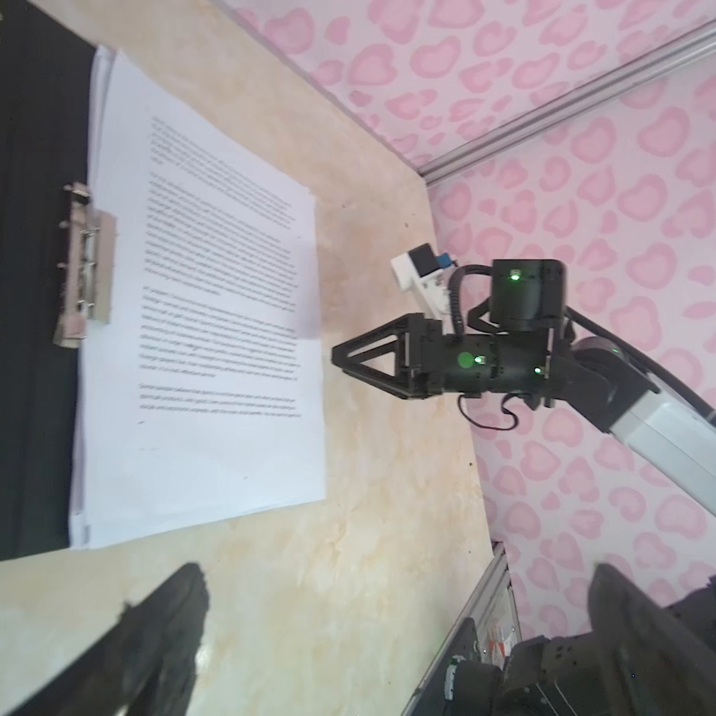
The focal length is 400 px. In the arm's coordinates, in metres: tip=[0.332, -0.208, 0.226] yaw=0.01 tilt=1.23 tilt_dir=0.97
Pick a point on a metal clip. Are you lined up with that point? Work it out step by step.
Metal clip: pixel (83, 266)
Going straight down, the gripper lands at: (19, 569)
Offset right in the image: about -0.015 m (measured in the arm's xy plane; from this camera angle, the point appears right of the landing spot)
Offset up in the image: about 0.157 m
Image right, in the arm's axes = (cos(yaw), sin(yaw)) = (cos(0.01), sin(0.01)) = (1.000, 0.010)
Image up, in the arm's axes = (-sin(yaw), cos(yaw)) = (-0.010, 1.000)
Move = offset right * image right + offset up * image up = -0.015 * (1.000, 0.010) + 0.157 * (-0.010, 1.000) = (-0.017, 0.157) m
Target = tip + move = (0.332, -0.208) + (-0.017, 0.157) = (0.315, -0.051) m
Distance to move = sqrt((-0.017)^2 + 0.157^2) = 0.158 m
Lined up (within 0.02 m)? 0.158 >= 0.02, so no
